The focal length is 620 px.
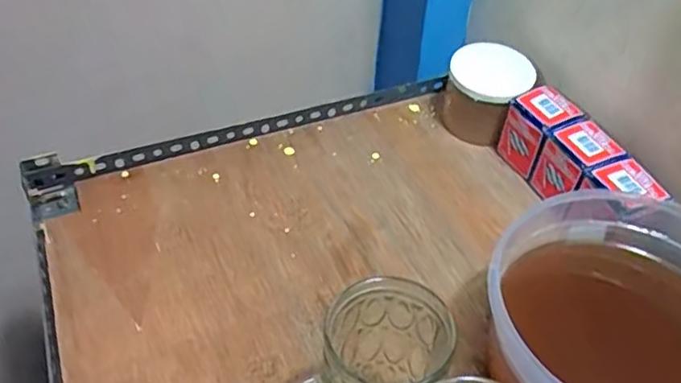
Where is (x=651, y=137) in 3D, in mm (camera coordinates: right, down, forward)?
(279, -49, 553)

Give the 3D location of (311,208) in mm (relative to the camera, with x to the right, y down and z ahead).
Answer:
(-28, 17, 591)

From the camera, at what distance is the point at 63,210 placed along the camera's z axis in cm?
58.9

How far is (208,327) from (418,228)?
8.37 inches

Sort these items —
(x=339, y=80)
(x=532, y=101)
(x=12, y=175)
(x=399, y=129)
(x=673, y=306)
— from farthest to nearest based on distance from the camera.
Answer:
(x=339, y=80) → (x=12, y=175) → (x=399, y=129) → (x=532, y=101) → (x=673, y=306)

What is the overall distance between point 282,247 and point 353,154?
0.141 m

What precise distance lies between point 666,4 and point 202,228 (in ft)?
1.439

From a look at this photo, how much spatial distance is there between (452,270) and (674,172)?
8.36 inches

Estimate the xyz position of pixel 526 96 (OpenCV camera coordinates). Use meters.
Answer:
(0.182, -0.092, 0.602)

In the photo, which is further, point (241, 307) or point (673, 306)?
point (241, 307)

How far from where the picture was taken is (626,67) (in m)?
0.556

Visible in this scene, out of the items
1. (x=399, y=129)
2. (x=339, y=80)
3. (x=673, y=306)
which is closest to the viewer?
(x=673, y=306)

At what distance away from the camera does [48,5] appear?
615 mm

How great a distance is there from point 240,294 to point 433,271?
171mm

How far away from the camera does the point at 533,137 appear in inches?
23.43

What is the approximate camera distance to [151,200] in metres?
0.589

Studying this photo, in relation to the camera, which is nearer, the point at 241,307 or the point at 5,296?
the point at 241,307

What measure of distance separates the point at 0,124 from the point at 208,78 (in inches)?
11.52

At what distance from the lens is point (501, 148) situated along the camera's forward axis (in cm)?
63.2

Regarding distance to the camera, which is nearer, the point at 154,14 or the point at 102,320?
the point at 102,320

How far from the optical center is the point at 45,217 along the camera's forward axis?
0.578m

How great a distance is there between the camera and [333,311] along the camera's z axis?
1.231 ft

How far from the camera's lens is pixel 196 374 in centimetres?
46.9
